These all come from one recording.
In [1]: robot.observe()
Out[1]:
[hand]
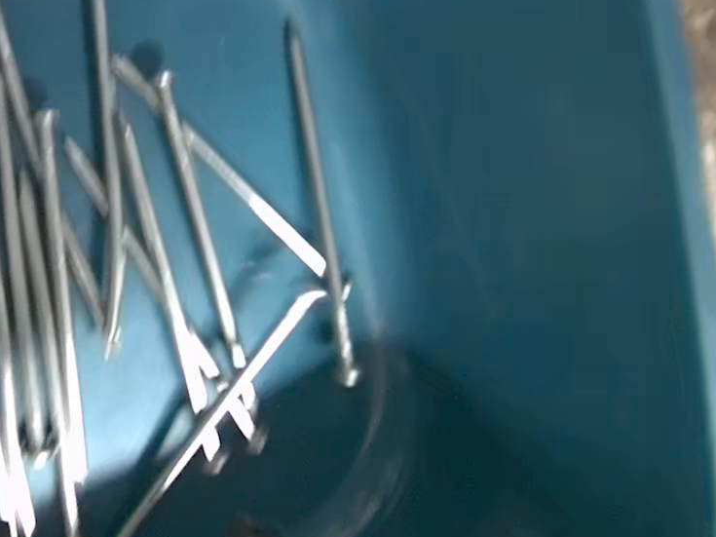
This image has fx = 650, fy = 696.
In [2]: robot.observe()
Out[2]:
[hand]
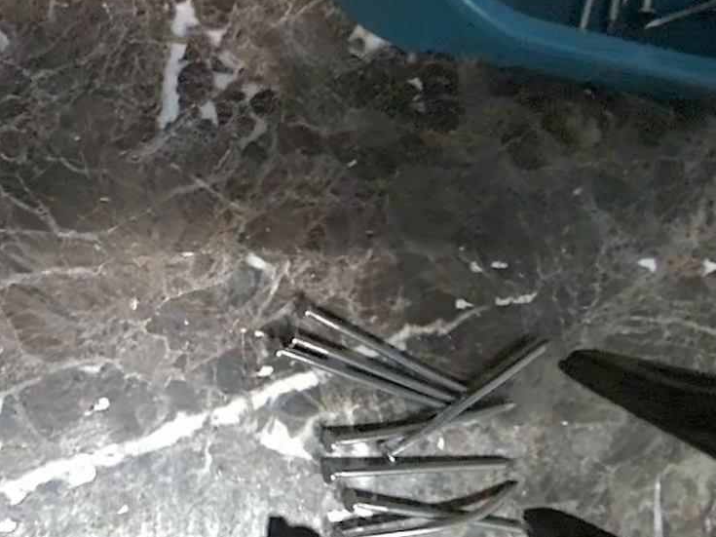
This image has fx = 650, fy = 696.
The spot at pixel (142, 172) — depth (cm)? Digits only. 19.5
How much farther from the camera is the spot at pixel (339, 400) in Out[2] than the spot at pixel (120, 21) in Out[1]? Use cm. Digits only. 11.7
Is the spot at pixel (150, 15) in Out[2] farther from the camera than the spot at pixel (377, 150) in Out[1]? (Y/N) Y.
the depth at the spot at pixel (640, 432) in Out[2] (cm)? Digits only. 30.4
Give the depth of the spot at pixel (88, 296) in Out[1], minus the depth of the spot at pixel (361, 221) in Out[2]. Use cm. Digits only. -11.1
